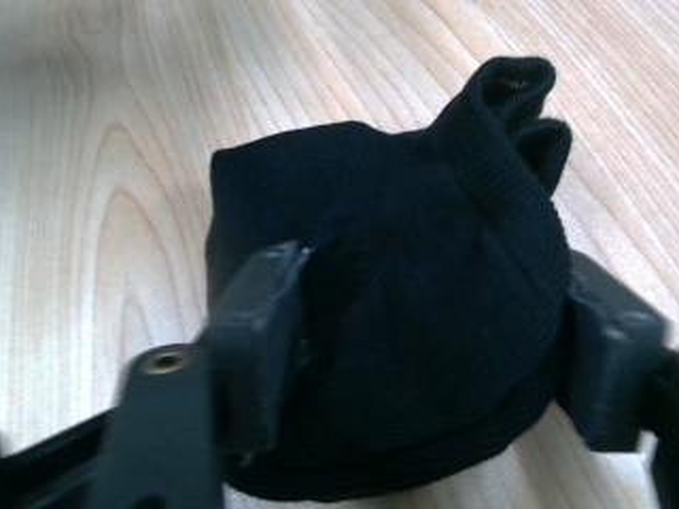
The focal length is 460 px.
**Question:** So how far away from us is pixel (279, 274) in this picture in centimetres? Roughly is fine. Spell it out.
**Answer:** Eight centimetres

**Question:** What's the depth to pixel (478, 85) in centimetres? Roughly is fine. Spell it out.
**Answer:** Nine centimetres

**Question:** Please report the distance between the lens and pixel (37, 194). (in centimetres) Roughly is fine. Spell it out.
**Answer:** Fifteen centimetres

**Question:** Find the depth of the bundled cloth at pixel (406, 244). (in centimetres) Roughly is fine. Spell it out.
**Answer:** Nine centimetres

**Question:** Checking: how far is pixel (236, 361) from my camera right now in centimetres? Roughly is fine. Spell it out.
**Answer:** Seven centimetres

